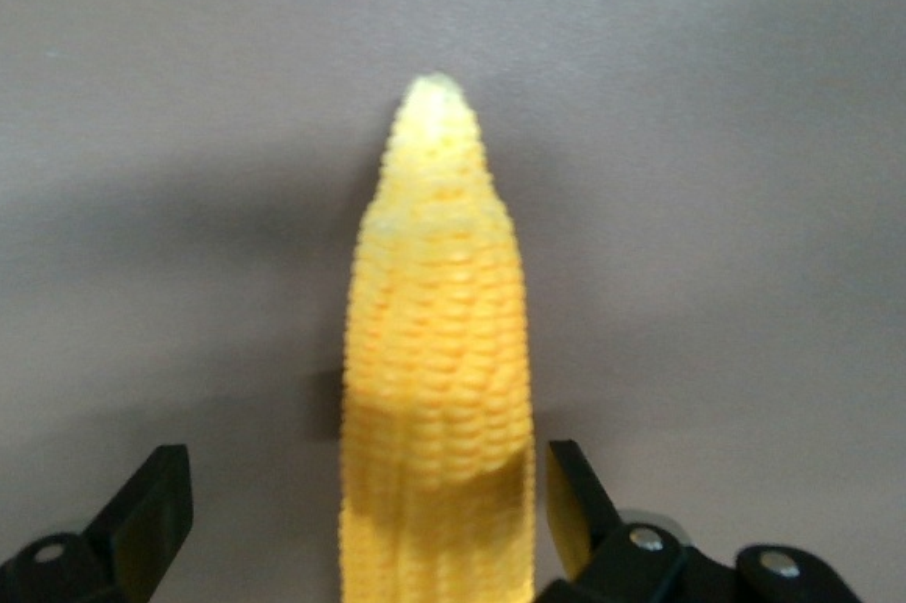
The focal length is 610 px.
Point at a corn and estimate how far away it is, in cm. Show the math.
Location: (435, 433)
Opposite edges: (345, 339), (525, 339)
Apparent span = 525 - 345 = 180 px
True span ≈ 4.1 cm
Depth = focal length · true span / apparent span = 610 · 4.1 / 180 = 13.9 cm
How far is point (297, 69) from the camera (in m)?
0.156
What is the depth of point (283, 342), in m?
0.170
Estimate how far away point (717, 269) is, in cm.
16.6
